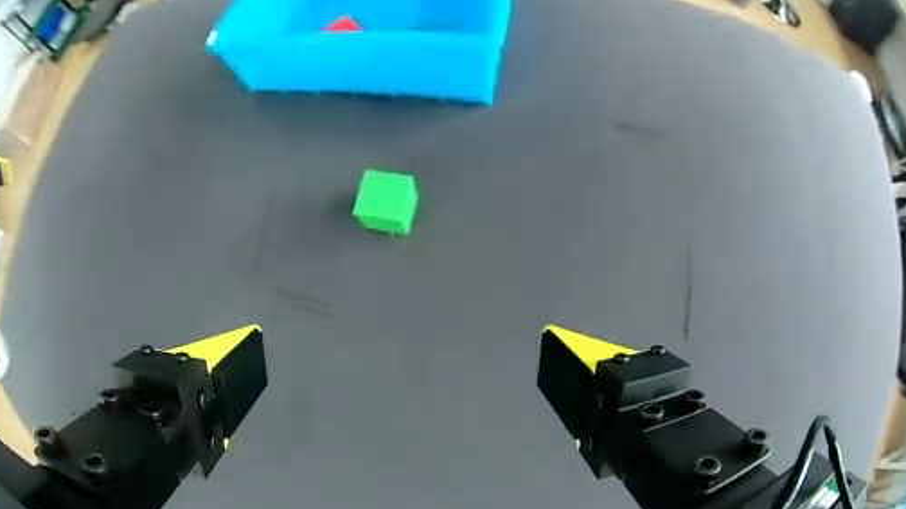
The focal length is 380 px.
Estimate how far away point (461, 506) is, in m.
0.18
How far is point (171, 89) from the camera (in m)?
0.34
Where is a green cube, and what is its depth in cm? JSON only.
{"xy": [389, 195], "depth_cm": 22.9}
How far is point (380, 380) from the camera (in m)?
0.22
